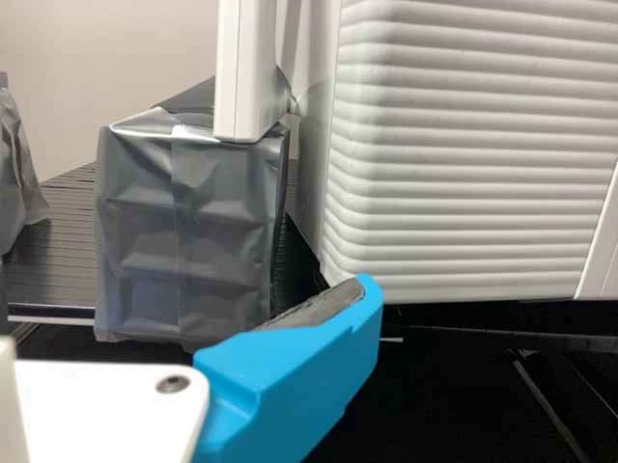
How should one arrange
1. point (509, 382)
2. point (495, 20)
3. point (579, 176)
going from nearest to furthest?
point (495, 20)
point (579, 176)
point (509, 382)

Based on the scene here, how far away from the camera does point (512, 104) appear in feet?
0.584

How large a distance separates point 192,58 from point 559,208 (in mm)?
731

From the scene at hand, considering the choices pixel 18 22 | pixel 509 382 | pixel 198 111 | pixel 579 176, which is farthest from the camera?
pixel 18 22

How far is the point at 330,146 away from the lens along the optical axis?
8.12 inches

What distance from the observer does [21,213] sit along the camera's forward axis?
33.2 centimetres

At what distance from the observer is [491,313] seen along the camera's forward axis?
287 mm

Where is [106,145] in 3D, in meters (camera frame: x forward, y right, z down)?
(0.195, -0.093, -0.040)

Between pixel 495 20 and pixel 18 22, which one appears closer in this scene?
pixel 495 20

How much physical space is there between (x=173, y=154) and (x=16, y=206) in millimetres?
208

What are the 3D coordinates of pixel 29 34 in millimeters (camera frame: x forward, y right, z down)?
(782, -513, -365)

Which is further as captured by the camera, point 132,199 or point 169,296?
point 169,296

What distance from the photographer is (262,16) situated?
18.1 centimetres

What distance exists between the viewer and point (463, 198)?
19.0cm

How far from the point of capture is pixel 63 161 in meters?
0.836

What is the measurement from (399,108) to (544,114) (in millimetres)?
63

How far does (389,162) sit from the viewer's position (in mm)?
180

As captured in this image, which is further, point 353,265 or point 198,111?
point 198,111

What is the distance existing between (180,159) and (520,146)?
152 millimetres

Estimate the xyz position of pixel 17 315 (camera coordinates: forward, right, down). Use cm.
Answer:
(26.4, -17.9, 5.2)

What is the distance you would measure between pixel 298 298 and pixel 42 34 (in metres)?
0.806

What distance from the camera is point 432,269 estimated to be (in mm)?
199

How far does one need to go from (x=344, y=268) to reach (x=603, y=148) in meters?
0.128
